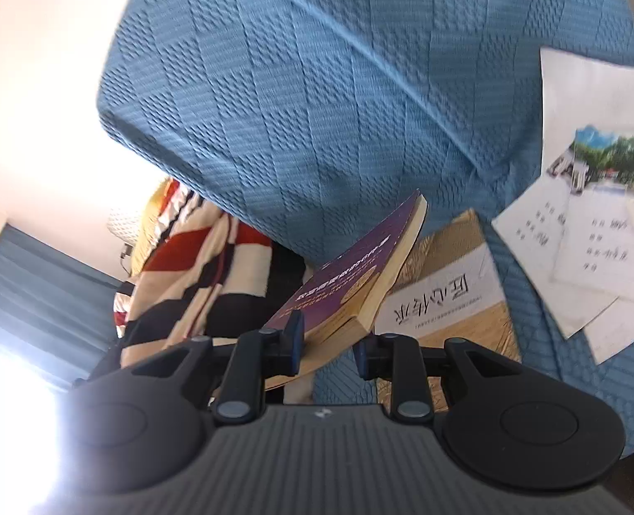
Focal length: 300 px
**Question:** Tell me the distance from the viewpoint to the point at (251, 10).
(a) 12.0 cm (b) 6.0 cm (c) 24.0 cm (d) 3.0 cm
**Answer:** c

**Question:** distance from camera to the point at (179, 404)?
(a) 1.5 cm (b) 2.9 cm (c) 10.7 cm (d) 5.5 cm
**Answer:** d

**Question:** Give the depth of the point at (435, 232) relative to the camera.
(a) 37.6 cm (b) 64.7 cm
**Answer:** a

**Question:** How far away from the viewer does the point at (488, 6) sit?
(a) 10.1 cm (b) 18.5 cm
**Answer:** b

